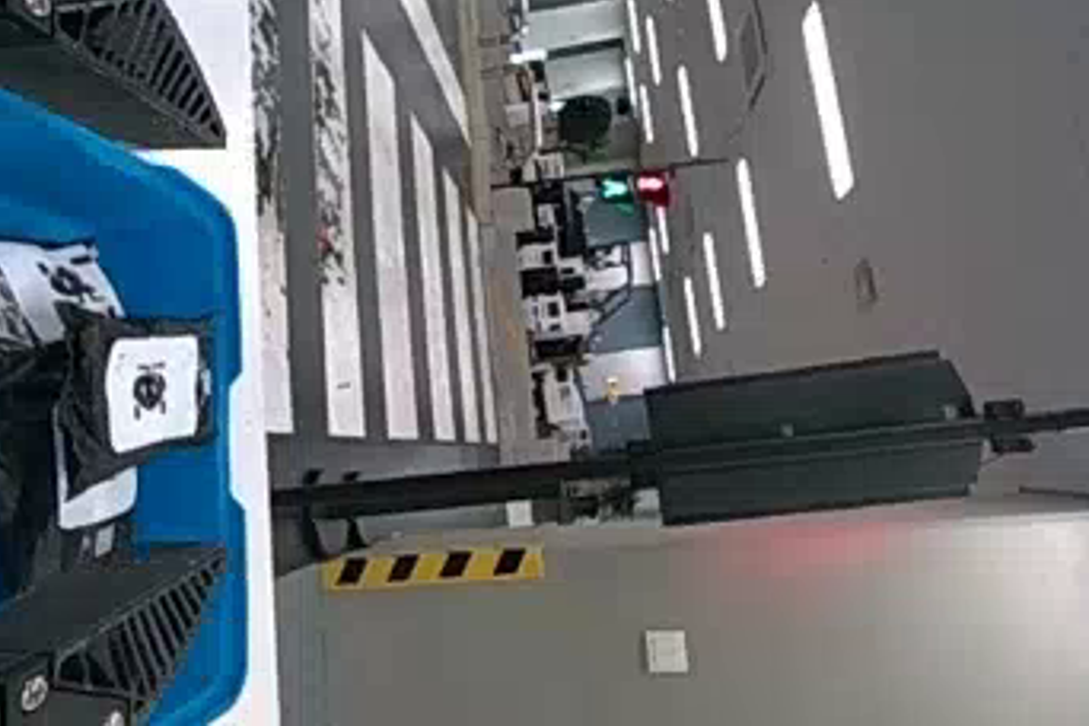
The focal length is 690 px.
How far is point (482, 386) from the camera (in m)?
6.171
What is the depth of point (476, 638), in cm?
233.2
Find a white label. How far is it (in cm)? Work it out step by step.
Pixel: (151, 364)
Edge pixels: (152, 339), (152, 444)
Apparent size = 444 - 339 = 105 px
Physical size ≈ 5.5 cm
Depth = focal length × physical size / apparent size = 690 × 5.5 / 105 = 36.1 cm
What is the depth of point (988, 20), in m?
2.729
